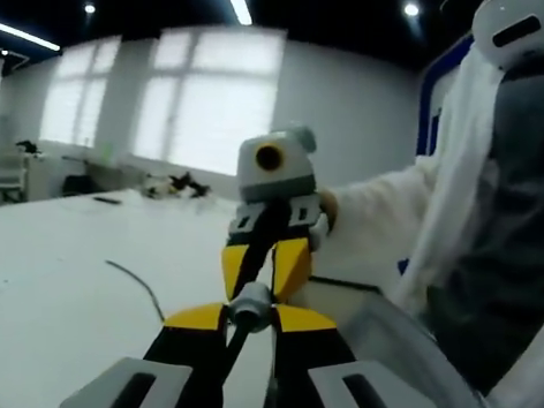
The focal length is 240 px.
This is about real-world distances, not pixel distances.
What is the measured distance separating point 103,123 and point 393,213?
333.2 centimetres

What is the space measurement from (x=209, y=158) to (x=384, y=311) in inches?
95.77

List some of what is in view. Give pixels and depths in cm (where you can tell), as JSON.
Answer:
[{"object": "cable", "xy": [141, 282]}, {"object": "gland", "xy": [250, 308], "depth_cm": 11.1}]

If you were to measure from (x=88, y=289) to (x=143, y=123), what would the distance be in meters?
2.56

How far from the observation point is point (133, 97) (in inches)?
94.92

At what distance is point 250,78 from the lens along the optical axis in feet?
7.64

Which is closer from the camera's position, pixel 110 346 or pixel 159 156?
pixel 110 346

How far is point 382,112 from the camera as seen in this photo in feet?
7.42

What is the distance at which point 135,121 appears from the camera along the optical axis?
96.42 inches

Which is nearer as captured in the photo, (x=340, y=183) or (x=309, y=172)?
(x=309, y=172)

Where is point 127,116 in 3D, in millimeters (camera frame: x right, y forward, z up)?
(-1736, 2446, 1056)

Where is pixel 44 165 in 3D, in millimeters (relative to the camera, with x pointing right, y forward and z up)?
(-2617, 1877, 427)

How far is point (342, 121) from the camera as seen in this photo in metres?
2.32

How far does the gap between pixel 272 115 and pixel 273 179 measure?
230.3 cm

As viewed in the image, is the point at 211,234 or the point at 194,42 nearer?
the point at 211,234

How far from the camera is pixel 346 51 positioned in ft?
7.21

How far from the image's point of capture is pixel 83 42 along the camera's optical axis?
7.541ft

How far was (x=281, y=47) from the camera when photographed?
225.4 cm
